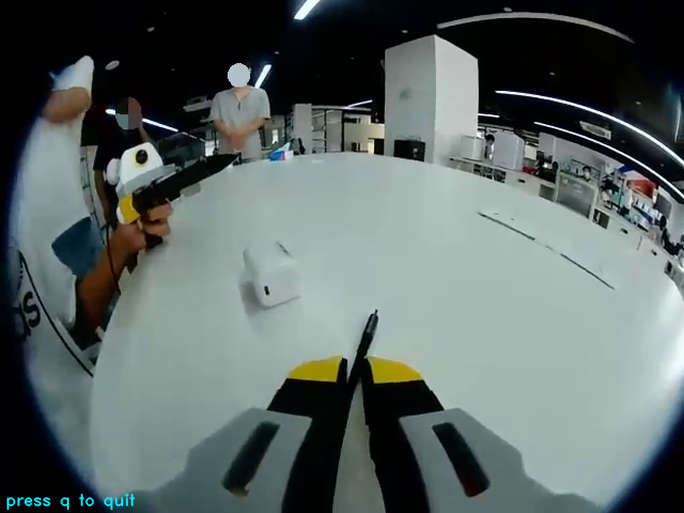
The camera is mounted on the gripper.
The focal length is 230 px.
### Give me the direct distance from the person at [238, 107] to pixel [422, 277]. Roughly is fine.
around 72 inches

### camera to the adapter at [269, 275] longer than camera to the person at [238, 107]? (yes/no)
no

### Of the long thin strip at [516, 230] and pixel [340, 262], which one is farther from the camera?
the long thin strip at [516, 230]

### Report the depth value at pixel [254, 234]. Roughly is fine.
around 11 inches

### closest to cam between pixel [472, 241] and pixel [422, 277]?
pixel [422, 277]

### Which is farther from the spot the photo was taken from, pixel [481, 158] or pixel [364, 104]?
pixel [364, 104]

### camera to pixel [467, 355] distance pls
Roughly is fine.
around 5 inches

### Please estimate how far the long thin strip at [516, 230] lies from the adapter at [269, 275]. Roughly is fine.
around 15 inches

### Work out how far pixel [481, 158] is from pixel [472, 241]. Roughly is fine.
around 100 inches

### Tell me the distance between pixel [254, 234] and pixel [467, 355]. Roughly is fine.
around 11 inches

